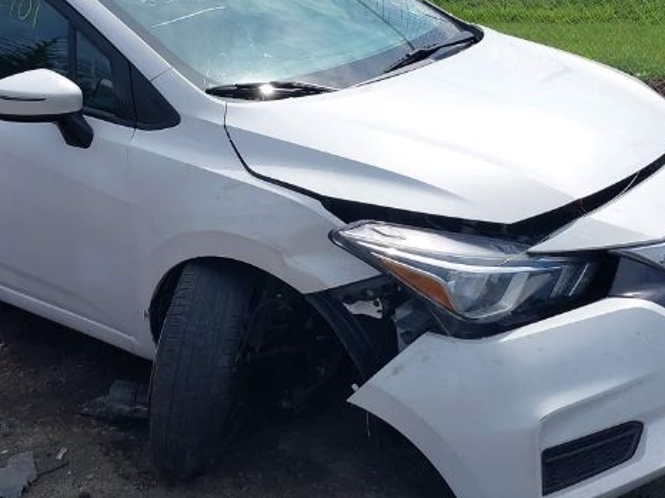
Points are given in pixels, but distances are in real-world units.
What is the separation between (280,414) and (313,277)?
2.91 feet

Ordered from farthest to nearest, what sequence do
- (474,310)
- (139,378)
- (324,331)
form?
(139,378)
(324,331)
(474,310)

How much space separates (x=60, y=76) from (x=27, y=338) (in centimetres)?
142

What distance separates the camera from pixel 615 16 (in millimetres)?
10373

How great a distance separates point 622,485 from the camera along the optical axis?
112 inches

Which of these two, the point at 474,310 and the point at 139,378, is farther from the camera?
the point at 139,378

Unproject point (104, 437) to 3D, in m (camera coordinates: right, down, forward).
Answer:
(-0.77, 0.64, 3.71)

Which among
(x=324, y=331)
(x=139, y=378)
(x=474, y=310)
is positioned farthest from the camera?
(x=139, y=378)

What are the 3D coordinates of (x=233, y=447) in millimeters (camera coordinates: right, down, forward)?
(-324, 644, 3580)

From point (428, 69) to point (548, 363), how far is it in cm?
133

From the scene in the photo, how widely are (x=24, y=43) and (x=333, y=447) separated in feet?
5.82

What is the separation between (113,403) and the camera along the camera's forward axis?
374cm

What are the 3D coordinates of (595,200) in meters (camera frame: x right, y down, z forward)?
(0.72, -0.13, 3.03)

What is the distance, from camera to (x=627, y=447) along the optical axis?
2872mm

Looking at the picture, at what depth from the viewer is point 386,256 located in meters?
2.84

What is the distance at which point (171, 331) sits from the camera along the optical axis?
127 inches

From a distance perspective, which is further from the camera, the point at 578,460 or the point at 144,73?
the point at 144,73

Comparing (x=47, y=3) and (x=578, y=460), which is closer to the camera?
(x=578, y=460)

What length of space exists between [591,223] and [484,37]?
1501 mm

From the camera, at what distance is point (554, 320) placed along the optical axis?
2803 millimetres

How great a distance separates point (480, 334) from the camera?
2.80 meters

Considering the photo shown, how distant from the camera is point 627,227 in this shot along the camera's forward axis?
9.63 feet

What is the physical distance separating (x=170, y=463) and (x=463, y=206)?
3.97 ft
